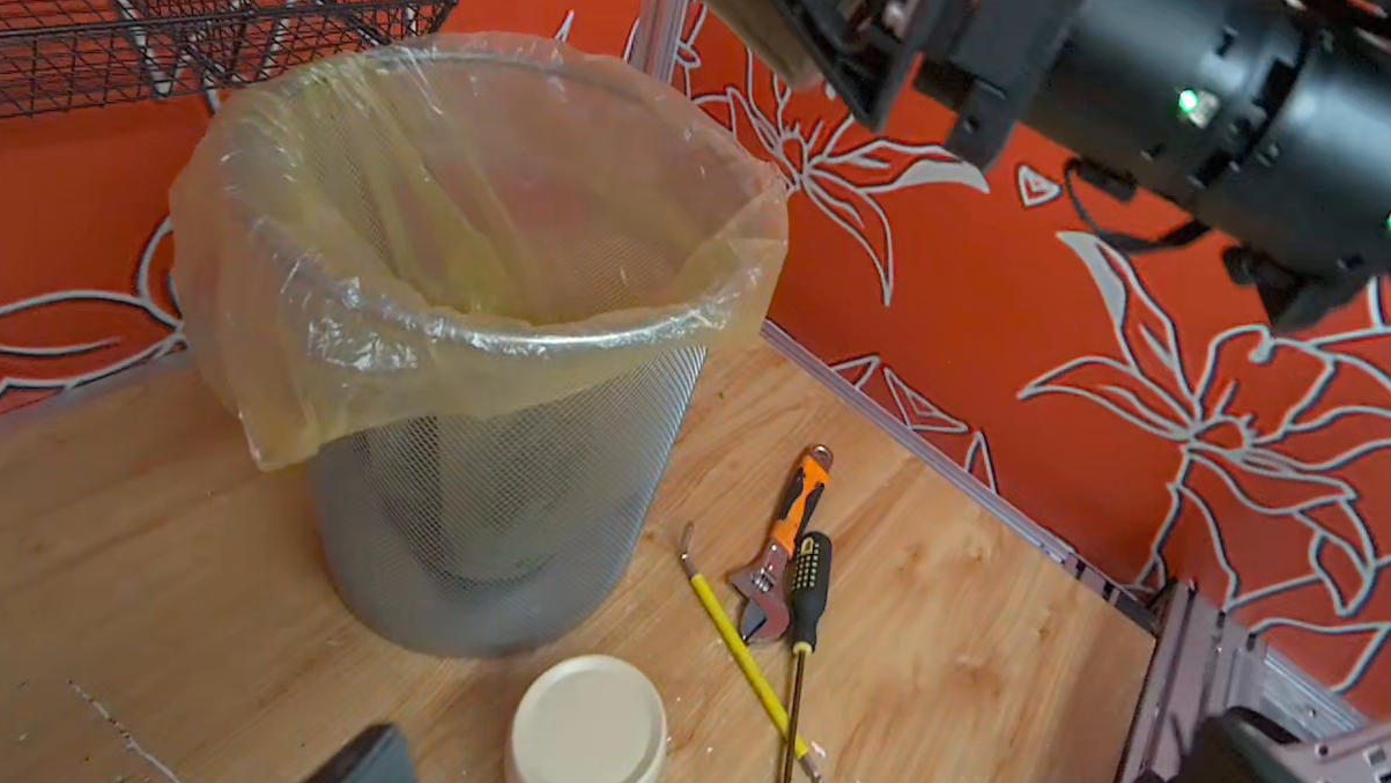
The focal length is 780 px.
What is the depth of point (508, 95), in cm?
49.5
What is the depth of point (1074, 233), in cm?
70.6
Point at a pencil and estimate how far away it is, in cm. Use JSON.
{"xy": [737, 644], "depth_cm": 55.8}
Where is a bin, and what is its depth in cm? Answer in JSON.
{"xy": [498, 514], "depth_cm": 42.4}
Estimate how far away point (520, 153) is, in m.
0.52
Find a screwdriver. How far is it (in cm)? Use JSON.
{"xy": [805, 608], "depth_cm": 58.6}
